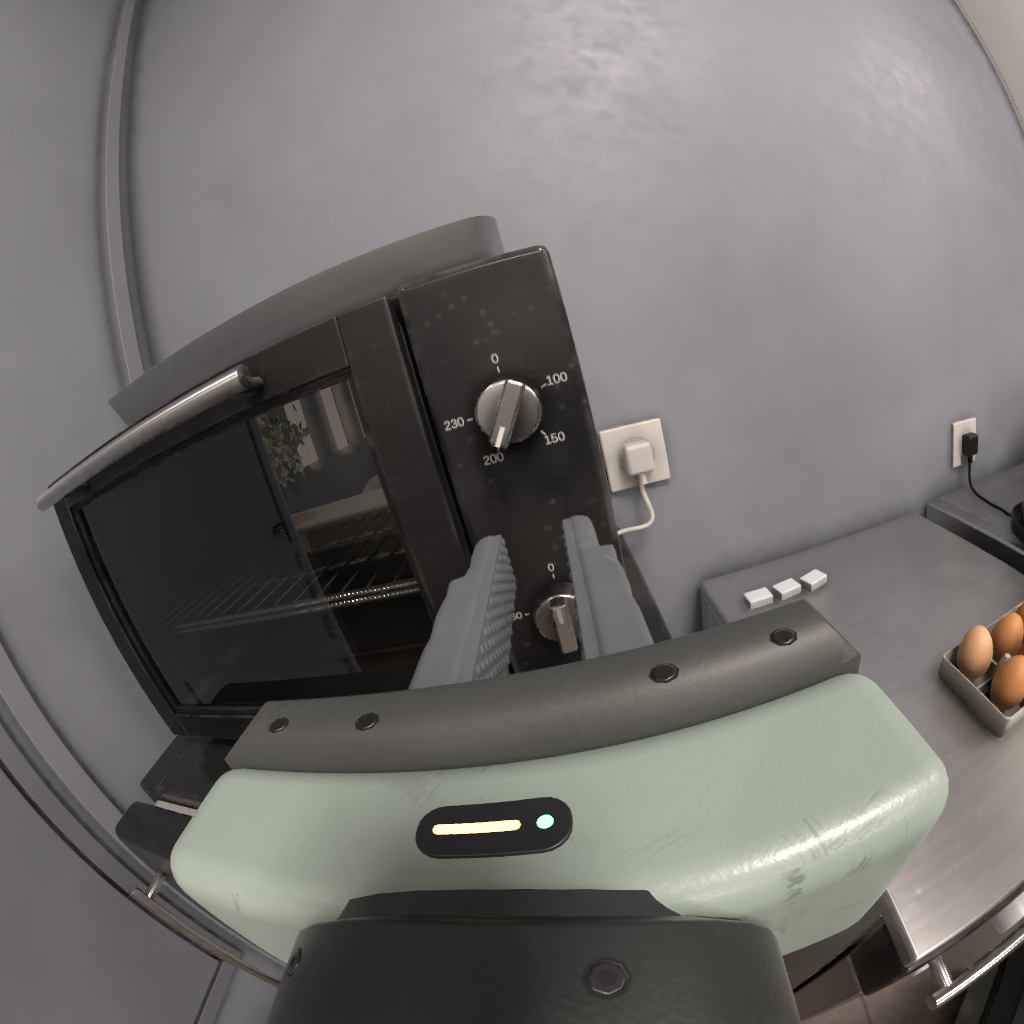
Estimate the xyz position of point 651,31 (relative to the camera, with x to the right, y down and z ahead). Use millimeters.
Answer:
(206, -710, 360)

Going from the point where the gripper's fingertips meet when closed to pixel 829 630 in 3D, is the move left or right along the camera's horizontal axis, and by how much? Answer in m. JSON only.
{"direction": "right", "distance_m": 0.040}

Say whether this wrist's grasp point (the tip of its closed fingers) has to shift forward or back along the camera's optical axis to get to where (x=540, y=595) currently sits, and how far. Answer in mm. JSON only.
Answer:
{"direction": "forward", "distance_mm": 49}

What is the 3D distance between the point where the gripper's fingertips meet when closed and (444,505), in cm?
6.4

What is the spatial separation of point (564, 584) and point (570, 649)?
1.36 inches

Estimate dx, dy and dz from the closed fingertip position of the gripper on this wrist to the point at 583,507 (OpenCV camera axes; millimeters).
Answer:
(25, -19, 39)

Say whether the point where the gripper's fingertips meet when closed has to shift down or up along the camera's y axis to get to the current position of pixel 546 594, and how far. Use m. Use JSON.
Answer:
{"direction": "down", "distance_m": 0.026}

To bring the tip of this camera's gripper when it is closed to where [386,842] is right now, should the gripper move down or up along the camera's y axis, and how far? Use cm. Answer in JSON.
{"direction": "down", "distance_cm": 2.4}

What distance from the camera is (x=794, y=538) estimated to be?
23.62 inches

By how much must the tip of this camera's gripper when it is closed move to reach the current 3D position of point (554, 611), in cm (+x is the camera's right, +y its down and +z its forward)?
(1.0, 3.2, 3.1)

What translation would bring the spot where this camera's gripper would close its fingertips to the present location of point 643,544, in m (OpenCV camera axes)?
(0.175, 0.029, 0.429)

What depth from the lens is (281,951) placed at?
1.62 inches

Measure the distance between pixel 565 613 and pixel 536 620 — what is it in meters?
0.02

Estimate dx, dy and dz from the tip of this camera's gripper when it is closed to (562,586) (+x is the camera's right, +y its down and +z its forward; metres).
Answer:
(0.016, 0.022, 0.047)

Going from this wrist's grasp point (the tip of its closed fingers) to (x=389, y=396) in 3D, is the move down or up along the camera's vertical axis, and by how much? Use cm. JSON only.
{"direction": "up", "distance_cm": 7.3}

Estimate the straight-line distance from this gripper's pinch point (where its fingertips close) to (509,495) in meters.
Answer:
0.05

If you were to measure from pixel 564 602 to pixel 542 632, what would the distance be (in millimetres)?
27

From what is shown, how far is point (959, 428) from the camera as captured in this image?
0.51 m

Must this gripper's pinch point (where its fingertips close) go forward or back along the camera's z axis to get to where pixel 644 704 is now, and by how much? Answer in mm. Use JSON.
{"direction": "back", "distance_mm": 126}

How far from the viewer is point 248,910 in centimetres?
3.5
